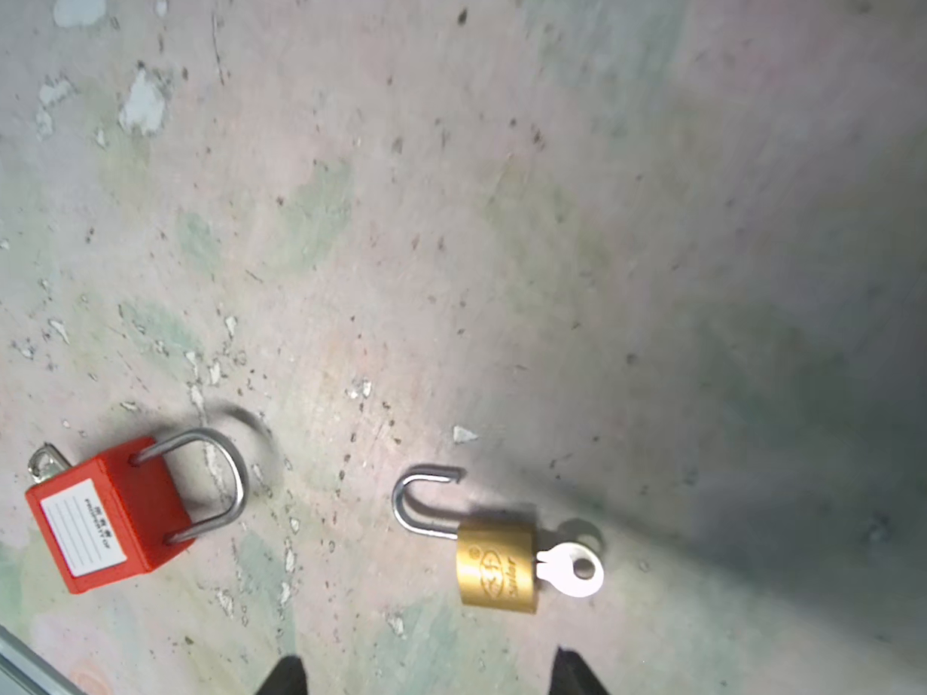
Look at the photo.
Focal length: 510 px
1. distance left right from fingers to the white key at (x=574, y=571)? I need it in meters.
Right by 0.040 m
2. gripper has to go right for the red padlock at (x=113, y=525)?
Nope
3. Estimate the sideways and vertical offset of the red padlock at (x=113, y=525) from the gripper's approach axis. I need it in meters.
Left by 0.096 m / down by 0.020 m
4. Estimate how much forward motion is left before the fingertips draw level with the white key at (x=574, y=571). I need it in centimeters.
3.6 cm
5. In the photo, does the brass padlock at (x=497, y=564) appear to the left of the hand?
Nope
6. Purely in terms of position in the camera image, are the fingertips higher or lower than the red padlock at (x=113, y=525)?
Lower
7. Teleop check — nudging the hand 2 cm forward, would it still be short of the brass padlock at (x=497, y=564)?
Yep
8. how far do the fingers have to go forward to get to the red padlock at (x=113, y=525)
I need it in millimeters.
65 mm
